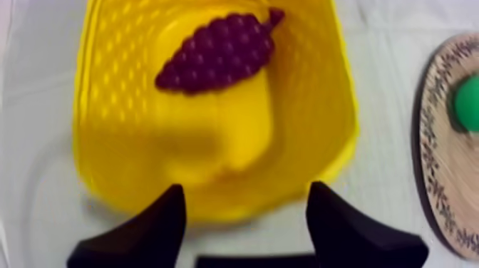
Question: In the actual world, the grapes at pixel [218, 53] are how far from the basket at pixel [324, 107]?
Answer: I'd say 0.101 m.

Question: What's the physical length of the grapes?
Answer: Approximately 0.128 m.

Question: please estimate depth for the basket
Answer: It's about 0.193 m away.

